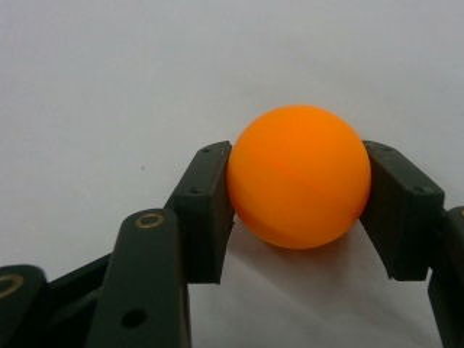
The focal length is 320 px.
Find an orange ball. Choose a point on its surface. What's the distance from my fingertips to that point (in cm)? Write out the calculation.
Where the fingertips would meet: at (296, 198), depth ≈ 11.2 cm
Orange ball: at (299, 167), depth ≈ 7.3 cm
Forward = object depth - fingertip depth = 7.3 - 11.2 = -3.9 cm
Right of the fingertips ≈ -0.3 cm
Down from the fingertips ≈ -1.0 cm
Total distance = √(forward² + right² + down²) = √((-3.9)² + (-0.3)² + (-1.0)²) = 4.0 cm
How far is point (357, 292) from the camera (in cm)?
10.4
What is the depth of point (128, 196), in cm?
11.6
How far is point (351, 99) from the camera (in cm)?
13.4
